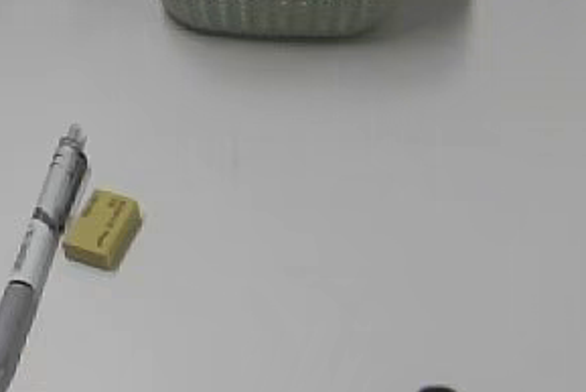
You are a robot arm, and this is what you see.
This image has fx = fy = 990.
Not the pixel distance, the real one: how far is the grey pen seen at (35,260) from the eraser seen at (102,228)?
A. 5 cm B. 3 cm
Answer:
B. 3 cm
For a 6 cm opening, is the eraser narrow enough?
A. No B. Yes
Answer:
B. Yes
Distance of the grey pen from the lens?
A. 40 cm B. 73 cm
Answer:
A. 40 cm
